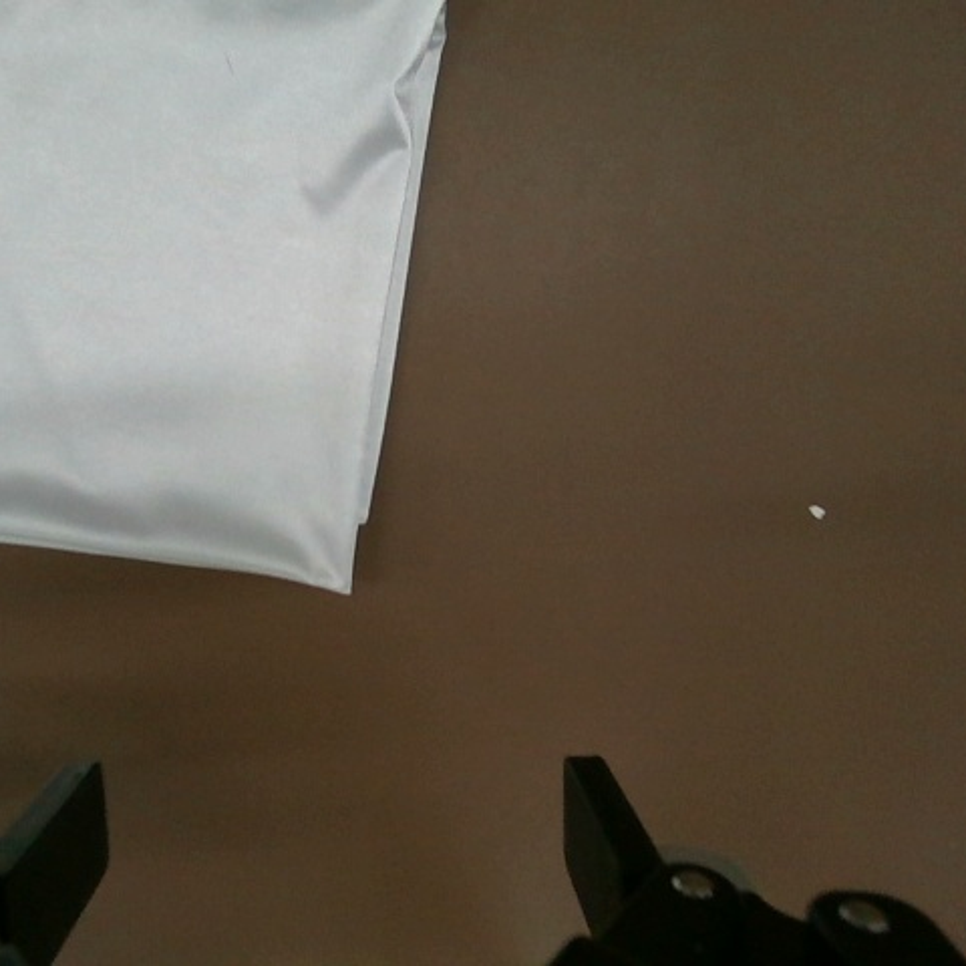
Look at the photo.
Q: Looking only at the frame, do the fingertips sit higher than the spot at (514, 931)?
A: Yes
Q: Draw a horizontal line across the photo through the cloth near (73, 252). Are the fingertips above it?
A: No
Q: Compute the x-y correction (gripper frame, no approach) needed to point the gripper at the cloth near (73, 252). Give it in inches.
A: Left by 6.5 inches, up by 6.3 inches
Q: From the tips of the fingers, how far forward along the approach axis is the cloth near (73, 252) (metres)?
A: About 0.297 metres
